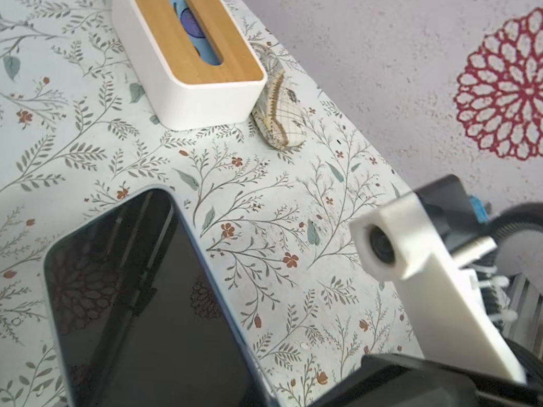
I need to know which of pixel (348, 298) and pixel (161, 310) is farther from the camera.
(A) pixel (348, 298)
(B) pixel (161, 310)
(A)
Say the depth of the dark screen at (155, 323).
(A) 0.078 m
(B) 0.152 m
(B)
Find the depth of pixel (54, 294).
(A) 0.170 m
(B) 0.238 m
(A)
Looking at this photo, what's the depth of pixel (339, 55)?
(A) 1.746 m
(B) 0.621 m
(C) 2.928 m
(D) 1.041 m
(B)
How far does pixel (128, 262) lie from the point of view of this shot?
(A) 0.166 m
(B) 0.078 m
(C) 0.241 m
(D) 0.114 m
(A)
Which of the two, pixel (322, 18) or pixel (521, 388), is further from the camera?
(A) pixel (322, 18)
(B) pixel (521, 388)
(A)
